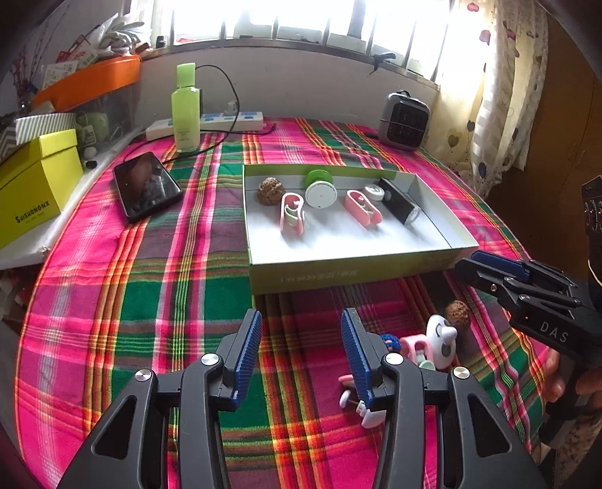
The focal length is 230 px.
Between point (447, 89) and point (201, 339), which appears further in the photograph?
point (447, 89)

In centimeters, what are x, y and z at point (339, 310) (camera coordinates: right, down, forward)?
(3.0, 4.3, 17.5)

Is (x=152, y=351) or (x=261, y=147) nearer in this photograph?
(x=152, y=351)

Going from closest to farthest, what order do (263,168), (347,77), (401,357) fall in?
(401,357) → (263,168) → (347,77)

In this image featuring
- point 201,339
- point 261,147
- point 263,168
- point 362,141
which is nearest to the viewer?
point 201,339

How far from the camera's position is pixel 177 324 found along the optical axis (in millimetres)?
147

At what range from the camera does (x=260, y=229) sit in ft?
0.719

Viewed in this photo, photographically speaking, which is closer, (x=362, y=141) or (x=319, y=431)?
(x=319, y=431)

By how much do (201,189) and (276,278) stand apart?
174 mm

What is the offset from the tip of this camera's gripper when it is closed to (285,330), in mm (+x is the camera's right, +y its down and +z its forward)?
(-11, 18, 28)

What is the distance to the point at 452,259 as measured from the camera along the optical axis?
0.205 metres

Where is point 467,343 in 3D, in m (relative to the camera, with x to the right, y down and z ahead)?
(0.153, 0.081, 0.162)

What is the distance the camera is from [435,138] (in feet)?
2.138

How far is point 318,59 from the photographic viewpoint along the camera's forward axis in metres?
0.465

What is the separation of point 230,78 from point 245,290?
588 millimetres

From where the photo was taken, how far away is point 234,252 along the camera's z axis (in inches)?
7.78

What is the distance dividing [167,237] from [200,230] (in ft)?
0.113

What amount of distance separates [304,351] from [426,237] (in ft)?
0.665

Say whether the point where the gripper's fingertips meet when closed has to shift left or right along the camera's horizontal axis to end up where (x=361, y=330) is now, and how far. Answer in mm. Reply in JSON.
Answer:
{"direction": "right", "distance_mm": 27}

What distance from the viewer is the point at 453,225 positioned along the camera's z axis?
0.784ft

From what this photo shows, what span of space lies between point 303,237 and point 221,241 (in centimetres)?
7.7

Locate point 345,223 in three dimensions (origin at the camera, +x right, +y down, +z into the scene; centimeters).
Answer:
(4.8, -3.4, 24.4)

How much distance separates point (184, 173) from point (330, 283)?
0.249 metres

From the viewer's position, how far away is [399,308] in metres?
0.182

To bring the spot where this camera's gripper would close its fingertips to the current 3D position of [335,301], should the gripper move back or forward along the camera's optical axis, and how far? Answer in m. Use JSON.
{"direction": "forward", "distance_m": 0.050}

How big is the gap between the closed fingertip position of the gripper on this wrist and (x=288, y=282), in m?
0.039

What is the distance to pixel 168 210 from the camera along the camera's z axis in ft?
0.742
